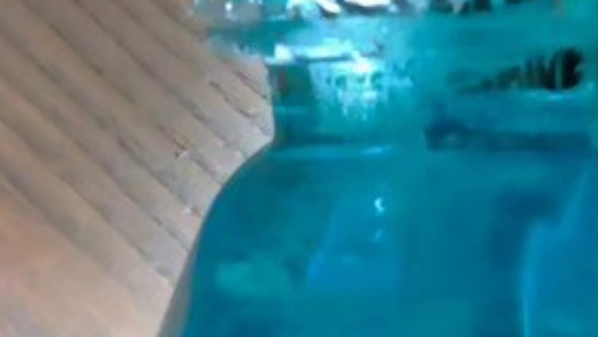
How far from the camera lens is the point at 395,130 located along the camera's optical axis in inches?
2.98

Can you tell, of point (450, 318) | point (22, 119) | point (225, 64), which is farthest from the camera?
point (22, 119)

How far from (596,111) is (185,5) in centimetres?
6.0

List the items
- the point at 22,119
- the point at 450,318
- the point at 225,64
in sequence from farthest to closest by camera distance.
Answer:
the point at 22,119 → the point at 225,64 → the point at 450,318

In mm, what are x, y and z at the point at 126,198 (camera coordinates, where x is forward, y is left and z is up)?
(128, 29, -6)

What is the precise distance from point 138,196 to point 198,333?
6.3 centimetres

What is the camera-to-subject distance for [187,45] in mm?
109

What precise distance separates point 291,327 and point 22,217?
0.321ft

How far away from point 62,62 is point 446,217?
81 millimetres

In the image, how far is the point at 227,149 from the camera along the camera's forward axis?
0.368ft

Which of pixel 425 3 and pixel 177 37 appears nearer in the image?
pixel 425 3

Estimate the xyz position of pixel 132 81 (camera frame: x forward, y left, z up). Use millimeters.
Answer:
(117, 25, 13)

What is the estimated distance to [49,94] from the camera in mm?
128

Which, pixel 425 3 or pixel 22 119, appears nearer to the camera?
pixel 425 3

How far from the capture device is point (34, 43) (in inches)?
4.92

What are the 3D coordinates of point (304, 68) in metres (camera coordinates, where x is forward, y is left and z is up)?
(0.080, -0.001, 0.011)

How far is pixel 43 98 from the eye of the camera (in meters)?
0.129

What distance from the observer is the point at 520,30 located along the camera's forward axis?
0.072m

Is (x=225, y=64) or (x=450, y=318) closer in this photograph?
(x=450, y=318)

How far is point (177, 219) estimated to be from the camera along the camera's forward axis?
124 millimetres

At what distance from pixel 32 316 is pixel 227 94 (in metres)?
0.079

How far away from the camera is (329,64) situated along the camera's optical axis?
7.8cm
